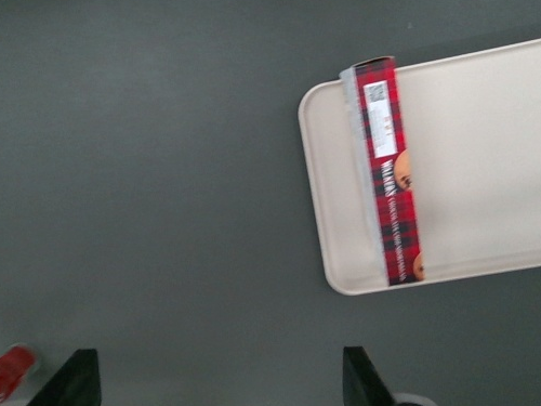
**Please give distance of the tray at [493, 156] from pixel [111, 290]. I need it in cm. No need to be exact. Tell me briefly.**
The real-world distance between the tray at [493, 156] and pixel [111, 290] is approximately 50cm.

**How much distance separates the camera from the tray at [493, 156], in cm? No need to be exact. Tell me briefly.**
The distance between the lens and the tray at [493, 156] is 50cm.

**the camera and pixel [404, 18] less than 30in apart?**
yes

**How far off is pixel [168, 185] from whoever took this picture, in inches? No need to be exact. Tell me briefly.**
Pixel [168, 185] has a depth from the camera of 20in.

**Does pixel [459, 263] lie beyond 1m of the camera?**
no

